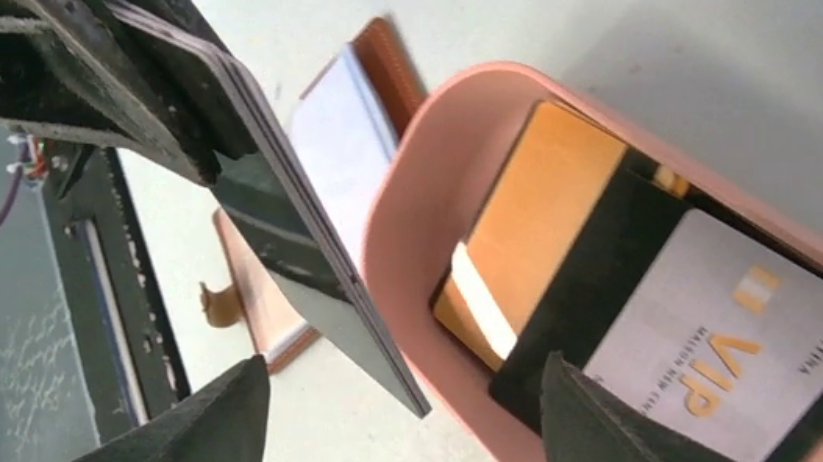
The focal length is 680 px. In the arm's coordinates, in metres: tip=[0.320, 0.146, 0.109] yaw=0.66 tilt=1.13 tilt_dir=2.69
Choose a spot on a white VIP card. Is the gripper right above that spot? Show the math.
White VIP card: pixel (737, 334)
Where the gripper would land: (612, 362)
Error right in the picture ≈ 0.045 m
Error up in the picture ≈ 0.008 m
Picture right, in the arm's axes = (cos(yaw), sin(yaw)) = (cos(0.66), sin(0.66)) = (0.790, 0.613)
Picture up, in the arm's axes = (-sin(yaw), cos(yaw)) = (-0.613, 0.790)
Move = error right × picture right + error up × picture up = 0.045 × (0.790, 0.613) + 0.008 × (-0.613, 0.790) = (0.031, 0.034) m
New position = tip + move = (0.320, 0.146) + (0.031, 0.034) = (0.351, 0.180) m
Length of the move = √(0.031² + 0.034²) = 0.046 m
Lined up (within 0.02 m)? 0.046 ≥ 0.02, so no
